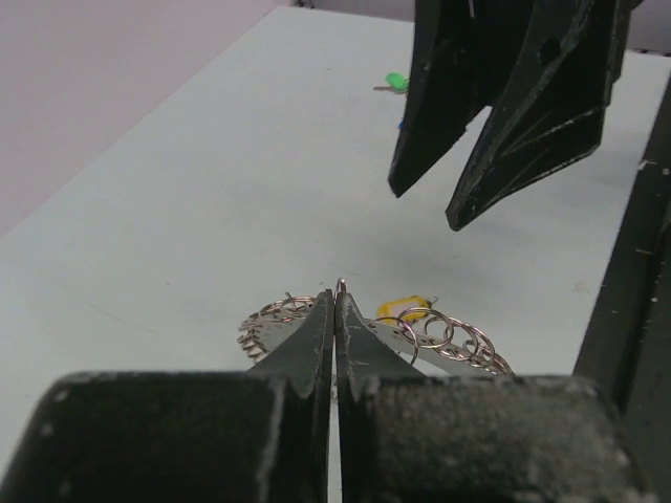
Q: Which one's nearer, the spot at pixel [173, 111] or the spot at pixel [30, 410]?
A: The spot at pixel [30, 410], I think.
Q: Which one is more distant from the lens: the spot at pixel [643, 17] or the spot at pixel [352, 376]?
A: The spot at pixel [643, 17] is further.
Q: The spot at pixel [540, 370] is how far from the camera (mm)?
A: Roughly 357 millimeters from the viewpoint.
Q: Next, the distance between the spot at pixel [173, 111] and the spot at pixel [540, 370]. Report lengths in mm.
A: The distance is about 644 millimeters.
Q: Is the separation between the spot at pixel [52, 283] and the camera under 200 millimeters? Yes or no?
A: No.
Q: Report the depth value at the spot at pixel [154, 195]. Report lengths in mm.
A: Estimated at 564 millimeters.
Q: I'd like to know the distance between the spot at pixel [154, 195] and the spot at pixel [30, 410]. Report lengths in mm.
A: Roughly 290 millimeters.
